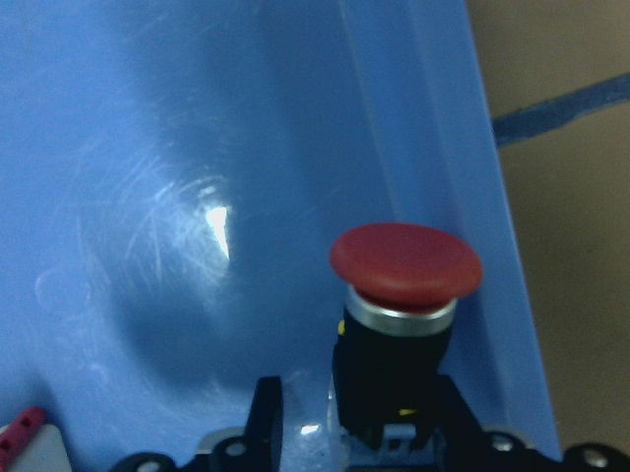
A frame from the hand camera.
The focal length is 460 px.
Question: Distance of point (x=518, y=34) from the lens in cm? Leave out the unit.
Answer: 14.6

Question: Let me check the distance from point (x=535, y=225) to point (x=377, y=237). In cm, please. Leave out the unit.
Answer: 6.8

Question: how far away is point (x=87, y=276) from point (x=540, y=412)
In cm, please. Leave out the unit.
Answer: 14.7

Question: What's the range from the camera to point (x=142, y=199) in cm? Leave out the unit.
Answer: 14.0

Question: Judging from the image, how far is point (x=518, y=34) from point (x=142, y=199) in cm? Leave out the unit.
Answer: 13.0

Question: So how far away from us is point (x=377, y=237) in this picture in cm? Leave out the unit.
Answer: 12.5

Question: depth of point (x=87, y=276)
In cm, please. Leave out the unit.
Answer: 14.2

